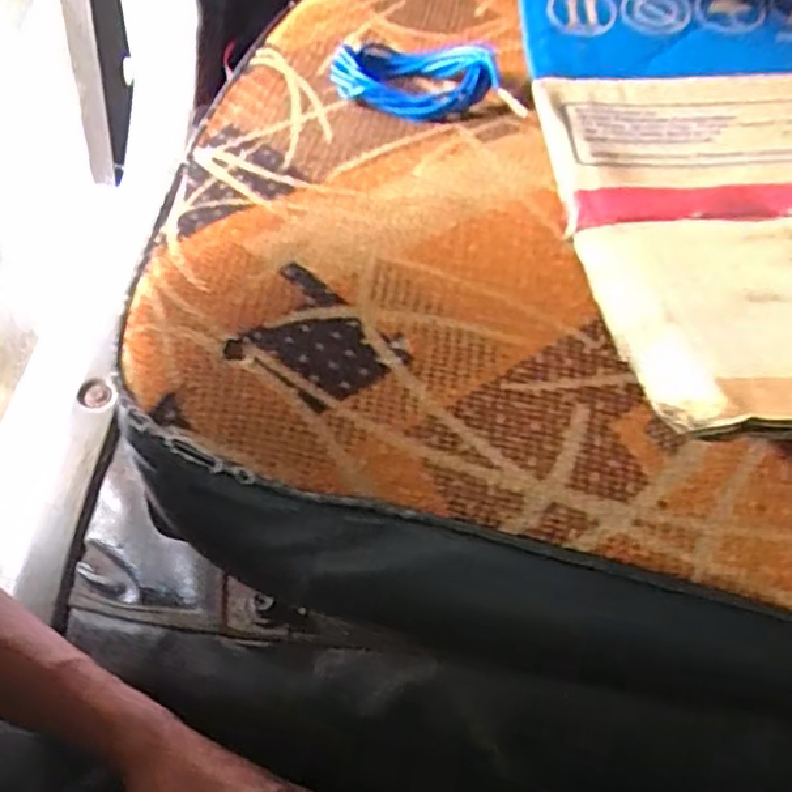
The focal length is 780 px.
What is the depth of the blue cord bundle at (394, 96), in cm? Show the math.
Edges: (330, 81), (498, 85)
Physical size: about 8.8 cm
Size in pixels = sqrt((498 - 330)^2 + (85 - 81)^2) = 168 px
Distance = focal length * physical size / size in pixels = 780 * 8.8 / 168 = 40.9 cm
